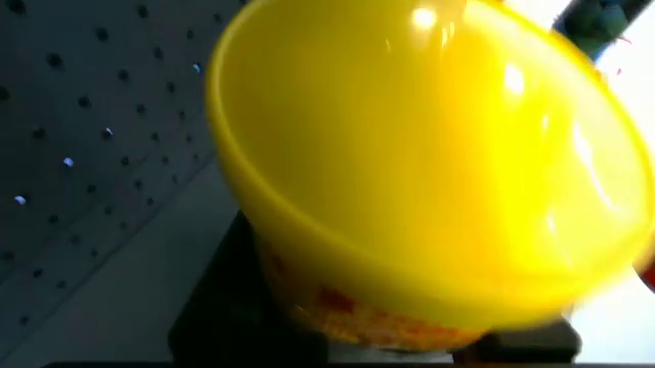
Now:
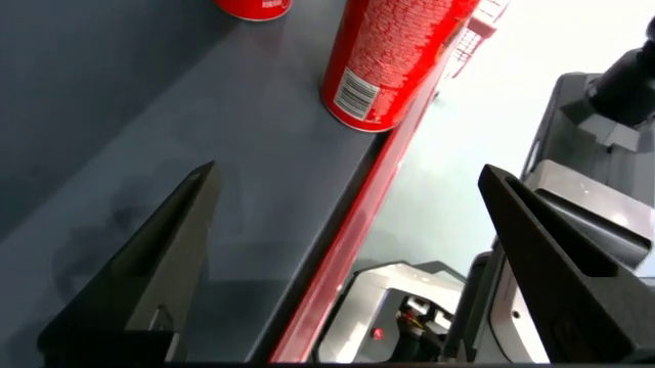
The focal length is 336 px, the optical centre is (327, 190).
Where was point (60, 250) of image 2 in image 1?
out of view
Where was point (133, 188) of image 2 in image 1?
out of view
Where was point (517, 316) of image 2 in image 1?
out of view
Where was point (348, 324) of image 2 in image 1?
out of view
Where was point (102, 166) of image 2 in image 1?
out of view
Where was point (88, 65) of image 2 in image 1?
out of view
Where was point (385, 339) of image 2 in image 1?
out of view
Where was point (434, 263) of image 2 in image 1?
out of view
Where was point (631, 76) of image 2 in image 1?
out of view
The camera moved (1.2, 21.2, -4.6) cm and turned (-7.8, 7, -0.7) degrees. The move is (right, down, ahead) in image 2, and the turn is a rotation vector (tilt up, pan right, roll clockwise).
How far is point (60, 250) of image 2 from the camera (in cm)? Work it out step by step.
Same point in image 1: out of view, so can't triangulate
Depth by eye: about 17.2 cm
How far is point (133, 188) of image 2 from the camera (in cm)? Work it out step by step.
Same point in image 1: out of view, so can't triangulate
Depth by eye: about 19.2 cm
